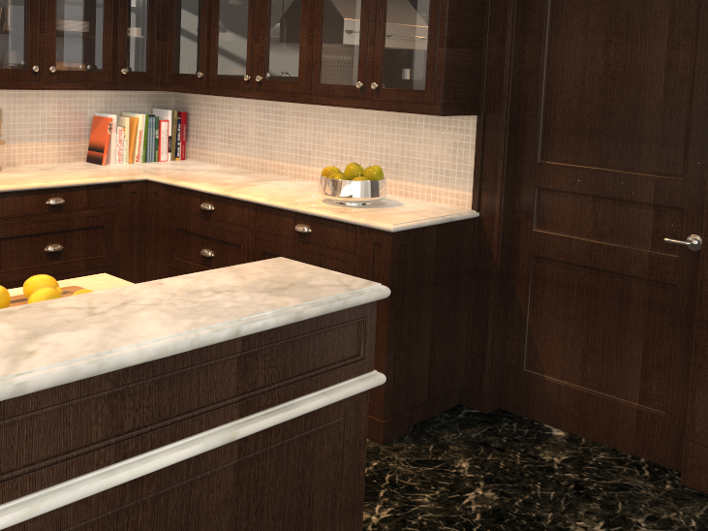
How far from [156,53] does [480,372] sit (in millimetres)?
2508

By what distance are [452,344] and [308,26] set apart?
164 centimetres

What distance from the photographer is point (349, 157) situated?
172 inches

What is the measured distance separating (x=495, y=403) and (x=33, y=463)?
301 centimetres

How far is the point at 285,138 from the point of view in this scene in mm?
4652

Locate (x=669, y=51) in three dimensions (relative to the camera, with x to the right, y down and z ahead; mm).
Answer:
(1239, -833, 3303)

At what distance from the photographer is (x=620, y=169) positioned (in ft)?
11.5

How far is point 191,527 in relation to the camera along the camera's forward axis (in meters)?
1.53

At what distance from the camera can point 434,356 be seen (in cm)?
385

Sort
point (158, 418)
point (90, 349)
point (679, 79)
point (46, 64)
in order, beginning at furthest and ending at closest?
point (46, 64) → point (679, 79) → point (158, 418) → point (90, 349)

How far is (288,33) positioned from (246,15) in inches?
12.9

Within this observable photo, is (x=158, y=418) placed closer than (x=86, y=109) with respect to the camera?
Yes

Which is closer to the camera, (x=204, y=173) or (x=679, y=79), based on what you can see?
(x=679, y=79)

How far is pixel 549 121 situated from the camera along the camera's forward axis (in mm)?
3692

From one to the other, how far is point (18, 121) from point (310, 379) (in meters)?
3.49

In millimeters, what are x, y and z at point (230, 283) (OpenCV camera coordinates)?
(-248, 35, 1724)

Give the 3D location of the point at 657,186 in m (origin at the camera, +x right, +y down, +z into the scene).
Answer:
(1.20, -0.31, 3.42)

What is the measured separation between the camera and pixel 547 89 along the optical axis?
3.67 metres

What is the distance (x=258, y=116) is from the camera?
4.77 m

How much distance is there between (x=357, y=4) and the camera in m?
3.80

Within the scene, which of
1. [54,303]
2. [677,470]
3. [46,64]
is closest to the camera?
[54,303]

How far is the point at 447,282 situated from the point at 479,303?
227mm
